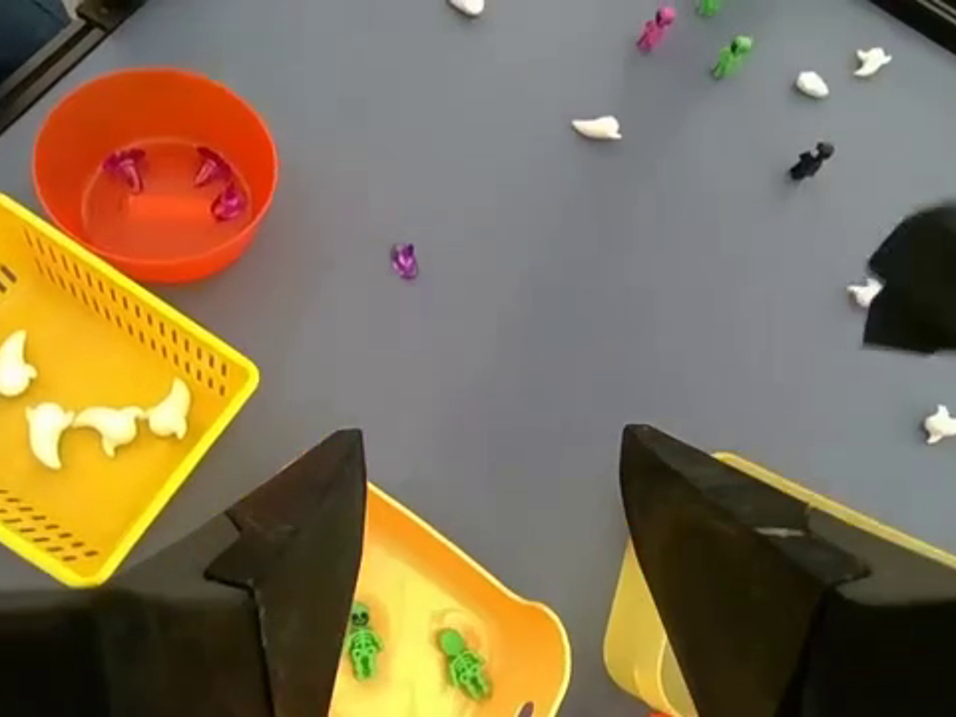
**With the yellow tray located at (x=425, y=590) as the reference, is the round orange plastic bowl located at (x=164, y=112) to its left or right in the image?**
left

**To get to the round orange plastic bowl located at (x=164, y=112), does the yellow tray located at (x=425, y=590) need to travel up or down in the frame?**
up

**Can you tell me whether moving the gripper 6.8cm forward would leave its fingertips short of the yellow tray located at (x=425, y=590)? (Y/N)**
Y

